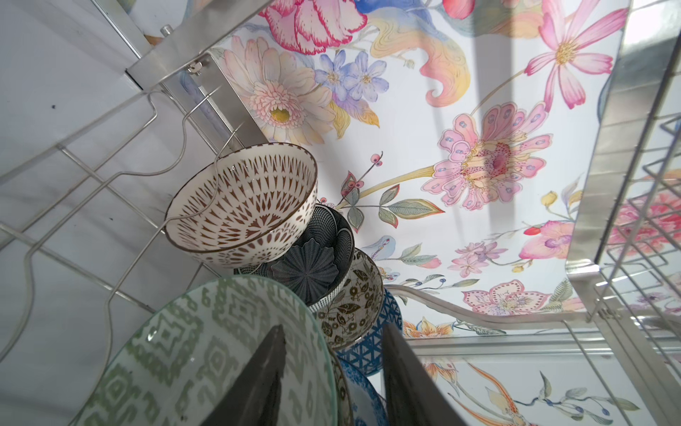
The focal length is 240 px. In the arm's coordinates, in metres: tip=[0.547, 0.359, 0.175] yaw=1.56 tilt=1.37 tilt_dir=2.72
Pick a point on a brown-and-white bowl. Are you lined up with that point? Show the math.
Brown-and-white bowl: pixel (254, 220)
Going straight down, the gripper lands at: (109, 360)
Offset right in the image ≈ 0.038 m
Offset up in the image ≈ 0.102 m
Image right, in the arm's axes = (cos(yaw), sin(yaw)) = (cos(1.56), sin(1.56)) = (0.011, 1.000)
Image up, in the arm's axes = (-sin(yaw), cos(yaw)) = (-1.000, 0.011)
Move = offset right · image right + offset up · image up = 0.038 · (0.011, 1.000) + 0.102 · (-1.000, 0.011) = (-0.102, 0.039) m
Goal = tip + move = (0.547, 0.359) + (-0.102, 0.039) = (0.445, 0.398) m
Distance to move = √((-0.102)² + 0.039²) = 0.109 m
Lined up (within 0.02 m)? 0.109 ≥ 0.02, so no
